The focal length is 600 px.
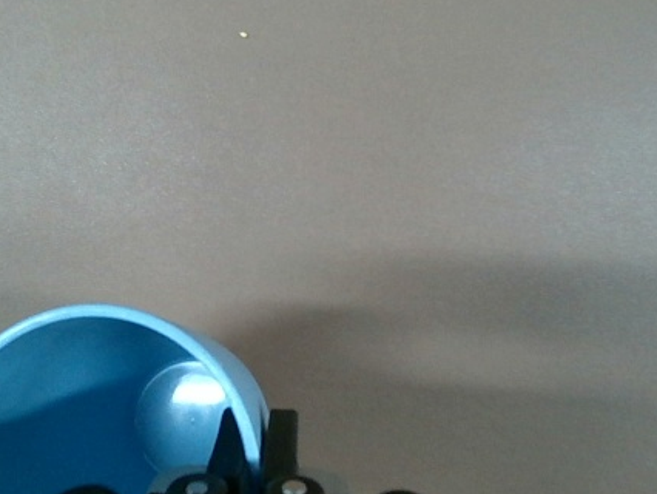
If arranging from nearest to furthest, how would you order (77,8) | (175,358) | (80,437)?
(80,437) < (175,358) < (77,8)

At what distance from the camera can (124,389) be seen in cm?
19.8

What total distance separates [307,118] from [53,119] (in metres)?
0.109

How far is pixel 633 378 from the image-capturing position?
10.50 inches

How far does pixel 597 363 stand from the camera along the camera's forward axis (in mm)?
266

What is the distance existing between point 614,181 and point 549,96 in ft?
0.151

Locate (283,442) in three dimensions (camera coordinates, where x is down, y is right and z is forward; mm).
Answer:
(46, -11, 142)

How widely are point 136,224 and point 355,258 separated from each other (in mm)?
95

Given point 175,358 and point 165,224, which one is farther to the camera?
point 165,224

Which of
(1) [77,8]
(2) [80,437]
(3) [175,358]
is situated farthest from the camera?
(1) [77,8]

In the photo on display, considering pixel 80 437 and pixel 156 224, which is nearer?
pixel 80 437

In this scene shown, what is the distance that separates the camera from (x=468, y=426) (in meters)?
0.264

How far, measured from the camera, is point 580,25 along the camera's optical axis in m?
0.257

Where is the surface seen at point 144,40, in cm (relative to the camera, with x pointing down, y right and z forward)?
(-8.7, -7.8, 24.9)

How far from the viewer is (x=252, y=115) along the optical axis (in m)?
0.253

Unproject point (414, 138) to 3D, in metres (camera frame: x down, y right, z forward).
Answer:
(-0.046, 0.036, 0.256)

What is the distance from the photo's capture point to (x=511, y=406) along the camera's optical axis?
0.265m

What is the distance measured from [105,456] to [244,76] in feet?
0.516

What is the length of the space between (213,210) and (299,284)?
4.9 cm

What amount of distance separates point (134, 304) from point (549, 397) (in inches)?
7.28

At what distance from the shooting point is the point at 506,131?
258mm

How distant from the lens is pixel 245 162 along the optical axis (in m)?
0.254
